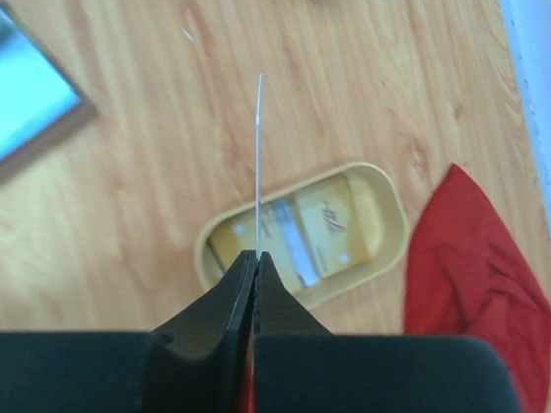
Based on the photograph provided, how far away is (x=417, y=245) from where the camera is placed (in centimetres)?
43.7

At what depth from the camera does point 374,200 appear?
0.421 meters

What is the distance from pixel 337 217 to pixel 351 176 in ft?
0.142

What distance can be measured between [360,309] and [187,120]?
9.64 inches

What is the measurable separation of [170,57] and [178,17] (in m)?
0.037

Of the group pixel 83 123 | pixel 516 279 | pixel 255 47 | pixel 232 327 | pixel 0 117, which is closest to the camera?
pixel 232 327

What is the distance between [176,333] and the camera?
7.8 cm

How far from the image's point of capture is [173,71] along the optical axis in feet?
1.208

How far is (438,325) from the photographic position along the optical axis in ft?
1.437

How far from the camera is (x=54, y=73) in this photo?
0.329 m

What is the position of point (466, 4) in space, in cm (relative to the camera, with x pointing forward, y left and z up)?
(46.2, -20.9, 22.1)

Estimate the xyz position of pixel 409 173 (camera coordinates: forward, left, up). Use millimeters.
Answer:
(438, -138, 34)

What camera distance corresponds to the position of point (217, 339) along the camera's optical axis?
0.248 ft

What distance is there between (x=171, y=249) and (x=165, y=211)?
1.33 inches

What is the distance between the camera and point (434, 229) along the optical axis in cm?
43.9

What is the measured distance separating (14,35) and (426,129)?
15.09 inches

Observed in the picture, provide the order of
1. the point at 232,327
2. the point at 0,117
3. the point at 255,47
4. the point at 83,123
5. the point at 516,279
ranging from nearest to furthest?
the point at 232,327 < the point at 0,117 < the point at 83,123 < the point at 255,47 < the point at 516,279

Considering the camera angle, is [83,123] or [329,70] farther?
[329,70]

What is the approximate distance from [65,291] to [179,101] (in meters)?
0.185

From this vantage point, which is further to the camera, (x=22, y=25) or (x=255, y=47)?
(x=255, y=47)

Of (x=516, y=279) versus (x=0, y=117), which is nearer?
(x=0, y=117)

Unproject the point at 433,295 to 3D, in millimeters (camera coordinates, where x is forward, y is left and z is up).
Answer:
(439, -163, -92)

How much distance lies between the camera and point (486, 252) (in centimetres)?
43.5
